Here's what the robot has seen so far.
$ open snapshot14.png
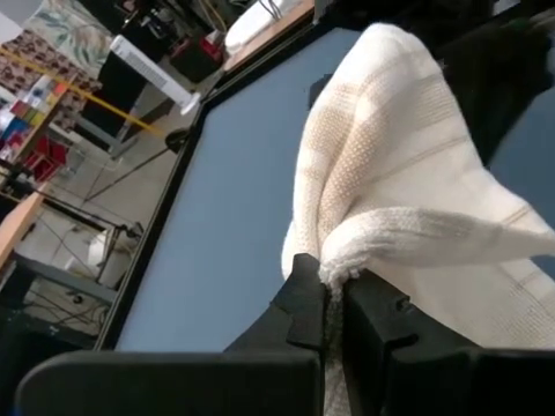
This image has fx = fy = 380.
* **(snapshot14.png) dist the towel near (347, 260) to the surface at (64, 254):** 3.38 metres
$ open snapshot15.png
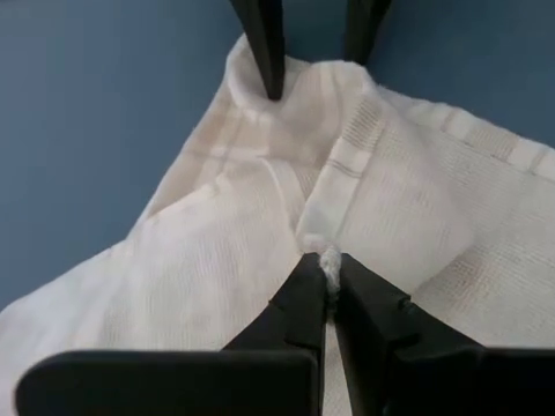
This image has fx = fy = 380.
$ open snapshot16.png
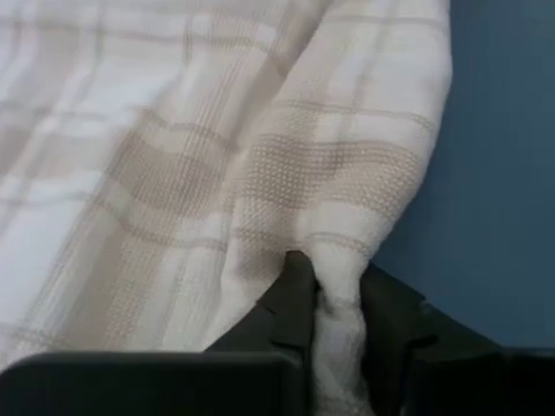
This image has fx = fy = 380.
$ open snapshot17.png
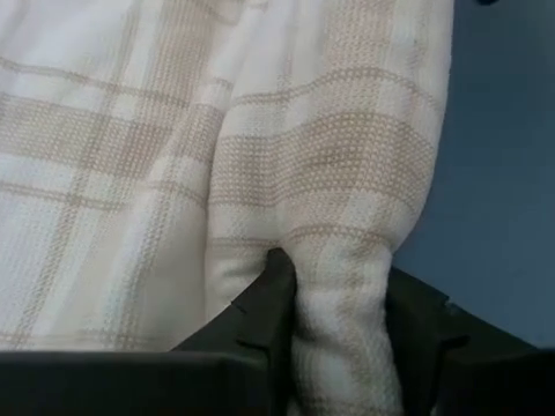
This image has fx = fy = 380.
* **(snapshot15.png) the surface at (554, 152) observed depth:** 0.15 metres
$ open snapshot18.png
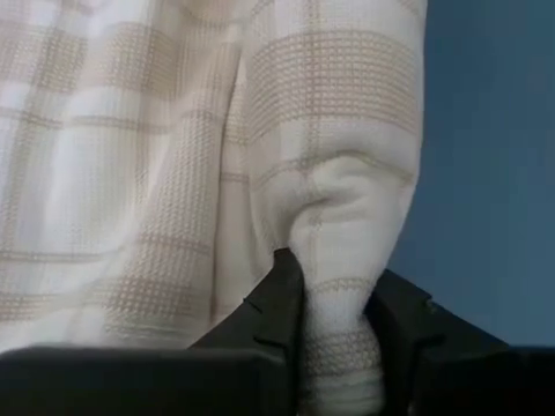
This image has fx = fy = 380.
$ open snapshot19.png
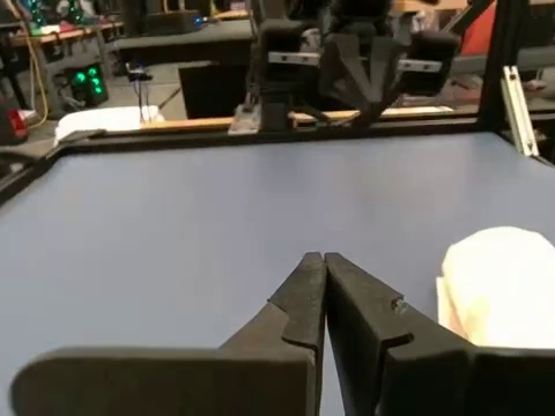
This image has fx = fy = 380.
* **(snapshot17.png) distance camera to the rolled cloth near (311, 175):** 0.09 metres
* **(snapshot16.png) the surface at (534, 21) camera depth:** 0.15 metres
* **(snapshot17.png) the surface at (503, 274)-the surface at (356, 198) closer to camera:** The surface at (356, 198)
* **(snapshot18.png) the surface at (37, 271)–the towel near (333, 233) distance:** 0.09 metres
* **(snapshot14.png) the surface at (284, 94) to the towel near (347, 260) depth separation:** 0.47 metres
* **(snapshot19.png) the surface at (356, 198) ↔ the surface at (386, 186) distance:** 0.06 metres
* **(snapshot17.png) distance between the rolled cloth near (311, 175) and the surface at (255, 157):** 0.02 metres
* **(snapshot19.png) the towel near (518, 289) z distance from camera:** 0.23 metres
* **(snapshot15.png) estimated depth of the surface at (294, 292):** 0.08 metres
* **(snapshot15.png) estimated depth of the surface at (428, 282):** 0.15 metres
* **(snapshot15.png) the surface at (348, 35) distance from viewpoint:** 0.18 metres
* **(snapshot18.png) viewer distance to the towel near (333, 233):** 0.08 metres
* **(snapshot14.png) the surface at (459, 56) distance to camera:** 0.18 metres
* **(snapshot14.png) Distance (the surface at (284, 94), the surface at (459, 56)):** 0.41 metres
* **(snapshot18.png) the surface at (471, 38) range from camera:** 0.15 metres
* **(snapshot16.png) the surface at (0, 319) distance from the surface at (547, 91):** 0.20 metres
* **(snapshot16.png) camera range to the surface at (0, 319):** 0.11 metres
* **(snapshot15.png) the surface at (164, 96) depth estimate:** 0.25 metres
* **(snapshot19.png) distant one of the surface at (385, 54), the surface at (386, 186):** The surface at (386, 186)
